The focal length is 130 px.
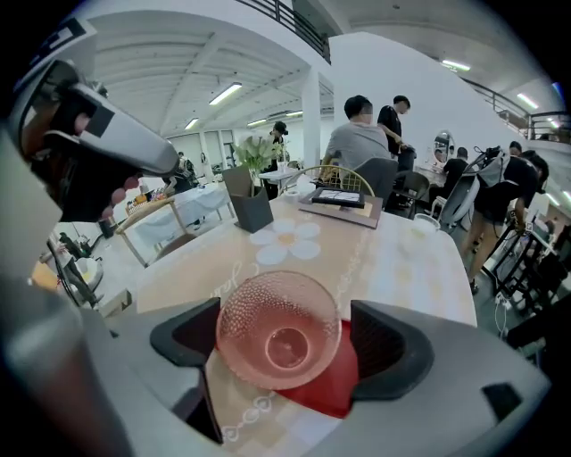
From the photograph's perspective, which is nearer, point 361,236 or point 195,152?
point 361,236

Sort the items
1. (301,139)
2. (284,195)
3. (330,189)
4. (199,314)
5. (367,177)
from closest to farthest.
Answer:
1. (199,314)
2. (330,189)
3. (284,195)
4. (367,177)
5. (301,139)

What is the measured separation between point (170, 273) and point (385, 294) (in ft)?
1.32

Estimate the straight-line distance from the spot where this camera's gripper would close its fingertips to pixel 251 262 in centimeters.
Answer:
15.5

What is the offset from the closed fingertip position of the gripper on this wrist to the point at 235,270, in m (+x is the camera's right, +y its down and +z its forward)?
(-0.085, 0.019, 0.131)

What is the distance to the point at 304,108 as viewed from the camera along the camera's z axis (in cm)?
179.6

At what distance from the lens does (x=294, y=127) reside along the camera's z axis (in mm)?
3837

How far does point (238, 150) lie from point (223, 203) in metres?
1.56

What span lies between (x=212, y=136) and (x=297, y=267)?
5.98m

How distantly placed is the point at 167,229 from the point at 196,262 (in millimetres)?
1507

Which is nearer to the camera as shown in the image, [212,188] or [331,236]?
[331,236]

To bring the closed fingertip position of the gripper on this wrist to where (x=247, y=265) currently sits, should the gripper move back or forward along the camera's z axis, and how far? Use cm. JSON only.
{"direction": "forward", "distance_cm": 13.8}

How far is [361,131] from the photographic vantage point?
2.364 feet

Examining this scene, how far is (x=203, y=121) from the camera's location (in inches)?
129.98

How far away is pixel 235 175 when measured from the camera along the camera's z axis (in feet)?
1.04

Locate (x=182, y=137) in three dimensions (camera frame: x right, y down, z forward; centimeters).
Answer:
(-365.6, -335.8, 347.6)

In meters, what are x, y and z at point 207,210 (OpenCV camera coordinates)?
(-1.004, -0.275, 1.574)

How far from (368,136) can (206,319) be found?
114.4 centimetres

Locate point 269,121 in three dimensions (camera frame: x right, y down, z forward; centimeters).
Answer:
(-56.1, -392.1, 400.0)

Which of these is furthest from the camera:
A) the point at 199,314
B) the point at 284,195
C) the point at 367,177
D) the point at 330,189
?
the point at 367,177

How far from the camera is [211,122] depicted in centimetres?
349.1

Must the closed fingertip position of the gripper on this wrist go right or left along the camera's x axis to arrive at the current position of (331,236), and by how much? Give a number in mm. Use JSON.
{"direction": "right", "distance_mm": 112}

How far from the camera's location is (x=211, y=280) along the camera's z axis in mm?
216

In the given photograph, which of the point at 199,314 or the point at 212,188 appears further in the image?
the point at 212,188

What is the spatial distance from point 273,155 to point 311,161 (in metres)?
2.21

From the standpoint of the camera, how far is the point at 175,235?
132.6 centimetres

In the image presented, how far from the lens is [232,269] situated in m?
0.24
